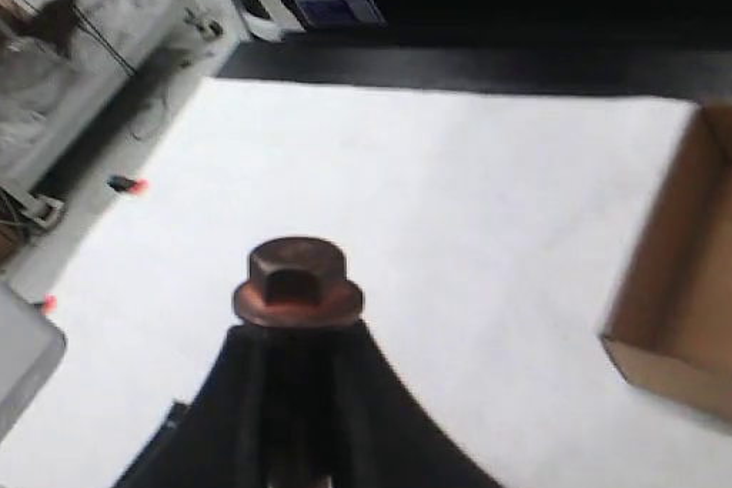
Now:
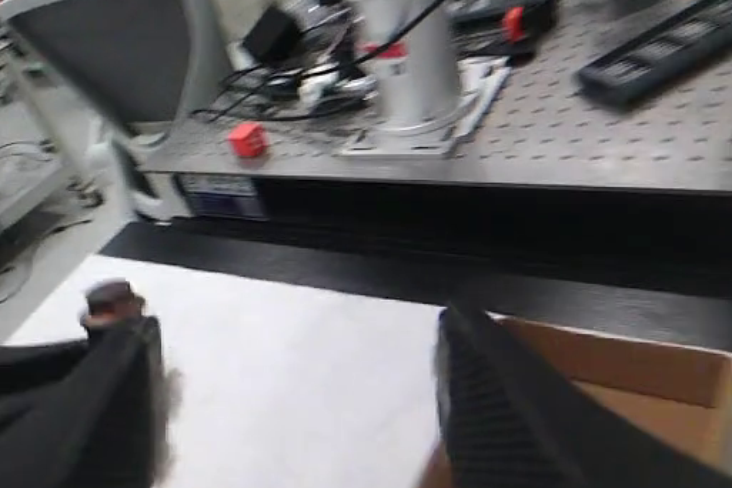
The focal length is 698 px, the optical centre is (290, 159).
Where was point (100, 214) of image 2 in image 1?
[221, 46]
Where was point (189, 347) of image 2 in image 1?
[314, 167]
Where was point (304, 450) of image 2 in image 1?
[452, 267]
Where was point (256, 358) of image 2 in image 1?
[388, 173]
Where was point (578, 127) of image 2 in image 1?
out of view
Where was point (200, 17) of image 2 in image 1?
out of view
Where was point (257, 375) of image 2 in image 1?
[391, 191]
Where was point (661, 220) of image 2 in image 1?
out of view
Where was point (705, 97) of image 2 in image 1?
out of view
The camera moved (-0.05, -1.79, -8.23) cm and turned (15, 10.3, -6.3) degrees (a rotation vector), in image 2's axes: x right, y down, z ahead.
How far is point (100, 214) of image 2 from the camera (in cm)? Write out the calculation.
Match in image 1: (221, 46)
Lens distortion: small
Without the rotation = (221, 46) rotated by (-15, -10.3, 6.3) degrees = (95, 215)
Shift in x = 95 − 100 = -5 px, too small to triangulate
Estimated depth ≈ 259.3 cm
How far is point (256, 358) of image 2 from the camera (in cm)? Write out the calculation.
Match in image 1: (388, 173)
Lens distortion: small
Without the rotation = (388, 173) rotated by (-15, -10.3, 6.3) degrees = (250, 364)
Shift in x = 250 − 256 = -6 px, too small to triangulate
Estimated depth ≈ 63.6 cm
